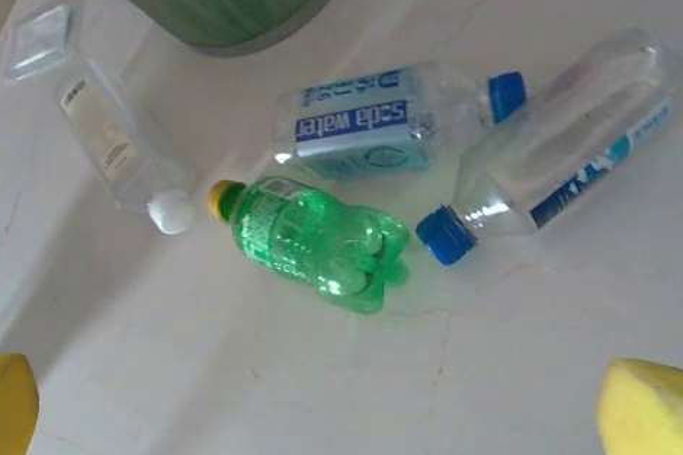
### With a left-right mirroring error, which side of the gripper would the blue cap at x=443, y=234 show up on in the camera image, left or right?
left

### If the blue cap at x=443, y=234 and the green bottle at x=327, y=244 swapped places, would the blue cap at x=443, y=234 end up farther left in the picture?
yes

